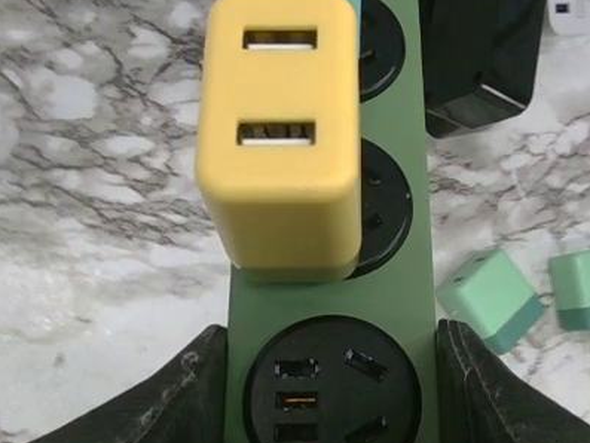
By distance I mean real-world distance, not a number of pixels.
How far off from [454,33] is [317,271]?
20.1 cm

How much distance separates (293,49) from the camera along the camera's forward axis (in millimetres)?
106

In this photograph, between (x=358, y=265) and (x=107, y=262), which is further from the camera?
(x=107, y=262)

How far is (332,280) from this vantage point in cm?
13.4

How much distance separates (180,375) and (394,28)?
3.85 inches

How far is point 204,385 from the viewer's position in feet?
0.35

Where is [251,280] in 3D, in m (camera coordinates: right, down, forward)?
(-0.009, 0.012, 0.136)

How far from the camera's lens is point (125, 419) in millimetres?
91

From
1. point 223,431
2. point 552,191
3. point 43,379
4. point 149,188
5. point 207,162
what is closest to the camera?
point 207,162

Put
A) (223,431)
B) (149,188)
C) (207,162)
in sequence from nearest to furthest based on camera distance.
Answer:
(207,162) < (223,431) < (149,188)

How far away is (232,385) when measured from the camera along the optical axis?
4.94 inches

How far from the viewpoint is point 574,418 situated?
0.09 meters

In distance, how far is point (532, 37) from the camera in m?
0.31

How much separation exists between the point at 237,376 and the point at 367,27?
8.8 centimetres

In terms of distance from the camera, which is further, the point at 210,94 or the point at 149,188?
the point at 149,188

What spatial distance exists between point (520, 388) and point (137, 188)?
24.2 cm

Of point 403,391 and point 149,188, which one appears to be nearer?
point 403,391

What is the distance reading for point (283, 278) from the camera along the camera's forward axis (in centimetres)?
13.2

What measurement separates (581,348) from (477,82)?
187mm

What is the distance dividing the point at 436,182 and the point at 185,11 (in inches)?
6.23

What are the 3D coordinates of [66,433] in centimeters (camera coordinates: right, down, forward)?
(-3.0, 2.8, 8.8)

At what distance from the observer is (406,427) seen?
0.12m

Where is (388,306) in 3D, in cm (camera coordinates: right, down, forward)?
(2.0, 1.8, 13.6)
